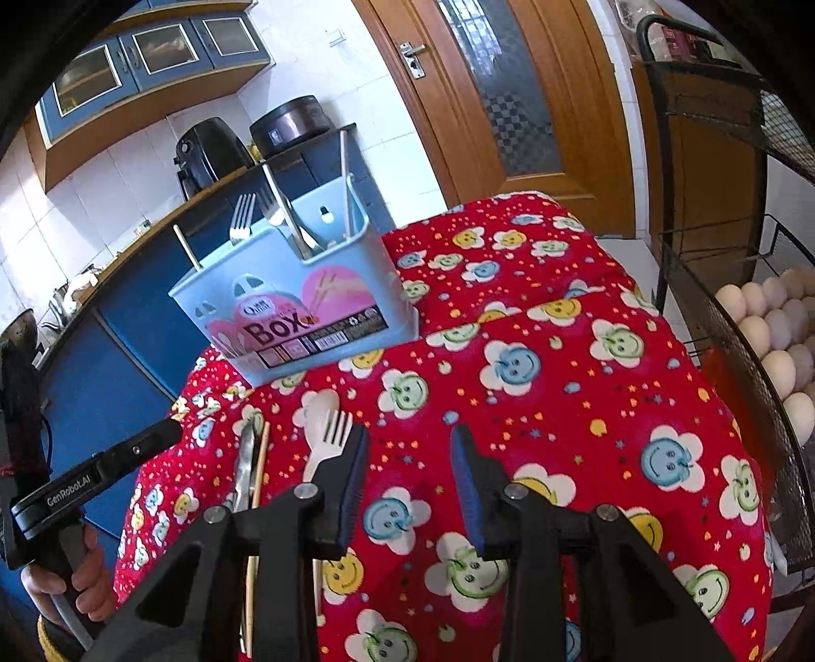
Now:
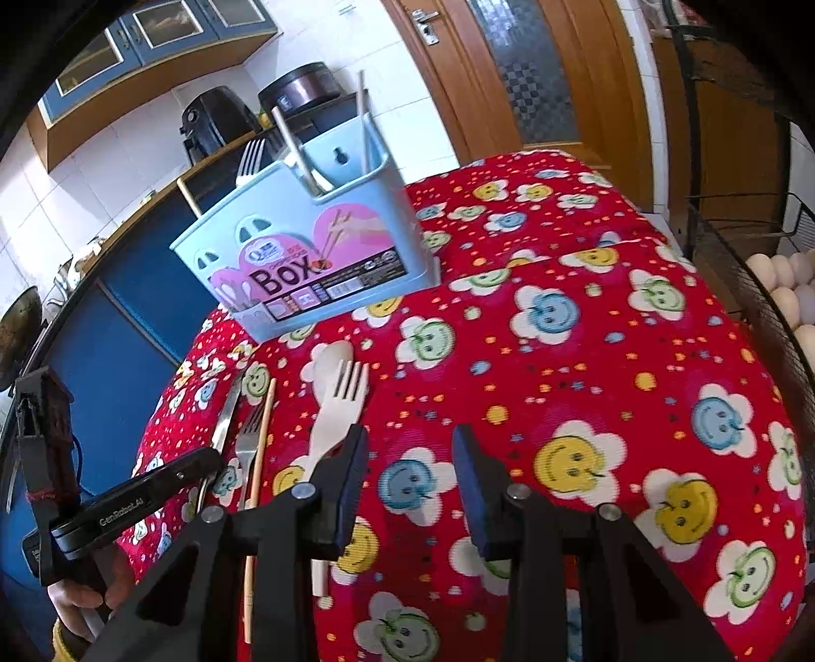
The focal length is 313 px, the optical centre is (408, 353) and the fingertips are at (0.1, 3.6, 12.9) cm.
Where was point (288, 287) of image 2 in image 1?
[279, 338]
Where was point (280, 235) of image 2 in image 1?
[272, 294]
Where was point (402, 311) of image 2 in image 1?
[383, 364]
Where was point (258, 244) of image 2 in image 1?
[252, 301]
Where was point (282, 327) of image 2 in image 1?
[274, 373]
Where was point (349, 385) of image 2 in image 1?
[336, 432]
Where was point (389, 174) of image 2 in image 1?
[370, 239]
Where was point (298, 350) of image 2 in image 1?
[290, 397]
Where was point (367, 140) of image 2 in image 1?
[350, 203]
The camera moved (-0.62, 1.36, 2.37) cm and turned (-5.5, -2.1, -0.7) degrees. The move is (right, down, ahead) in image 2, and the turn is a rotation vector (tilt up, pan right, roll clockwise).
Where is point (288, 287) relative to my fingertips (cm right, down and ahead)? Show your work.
In image 1: (279, 338)
Lens distortion: too large to triangulate
Estimated depth ≈ 22.4 cm
Right of the camera ≈ -9.3 cm
Down from the camera ≈ -5.1 cm
Offset = (right, down, depth) - fingertips = (-9.3, -5.1, 22.4) - (0.1, 3.6, 12.9) = (-9.4, -8.7, 9.5) cm
Between the fingers? no
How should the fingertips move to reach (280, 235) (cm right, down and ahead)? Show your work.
In image 1: (272, 294)
Lens distortion: too large to triangulate
Estimated depth ≈ 18.7 cm
Right of the camera ≈ -8.6 cm
Down from the camera ≈ -8.0 cm
Offset = (right, down, depth) - fingertips = (-8.6, -8.0, 18.7) - (0.1, 3.6, 12.9) = (-8.7, -11.6, 5.8) cm
Between the fingers? no
